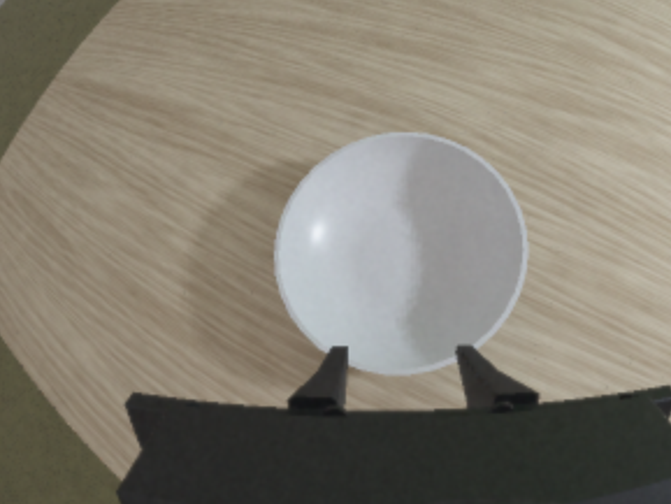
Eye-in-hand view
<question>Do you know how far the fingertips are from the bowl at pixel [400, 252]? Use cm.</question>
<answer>approx 14.0 cm</answer>
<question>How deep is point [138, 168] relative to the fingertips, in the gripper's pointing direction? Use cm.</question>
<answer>Approx. 22.3 cm.</answer>
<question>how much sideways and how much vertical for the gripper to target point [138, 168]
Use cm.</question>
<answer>22.0 cm left and 4.0 cm up, then it's aligned.</answer>
